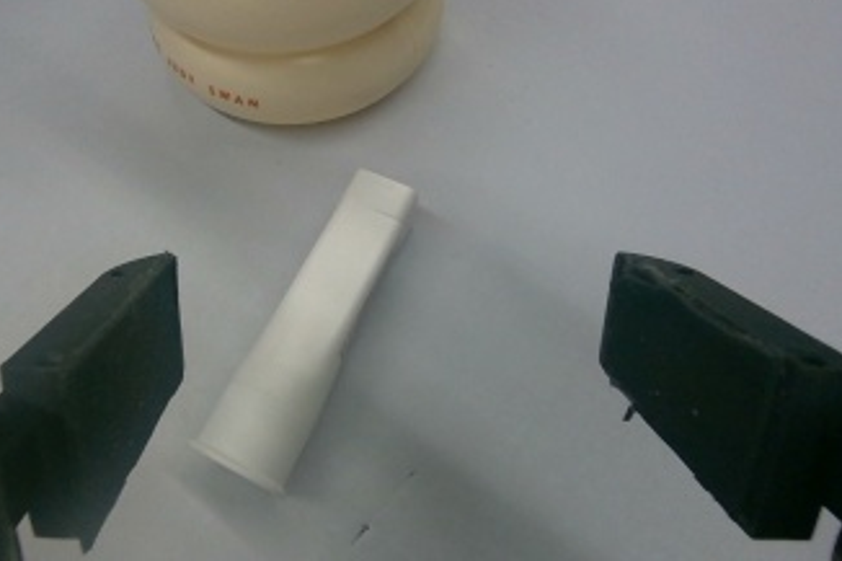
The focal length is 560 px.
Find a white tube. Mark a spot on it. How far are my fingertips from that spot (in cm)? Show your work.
Where the fingertips would meet: pixel (384, 282), depth ≈ 11.2 cm
White tube: pixel (259, 427), depth ≈ 12.9 cm
Ahead = object depth - fingertip depth = 12.9 - 11.2 = 1.7 cm
Right of the fingertips ≈ -2.7 cm
Down from the fingertips ≈ 3.4 cm
Distance = √(ahead² + right² + down²) = √(1.7² + (-2.7)² + 3.4²) = 4.7 cm
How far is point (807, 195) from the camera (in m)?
0.17
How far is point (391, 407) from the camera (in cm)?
15.1
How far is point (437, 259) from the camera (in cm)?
16.9
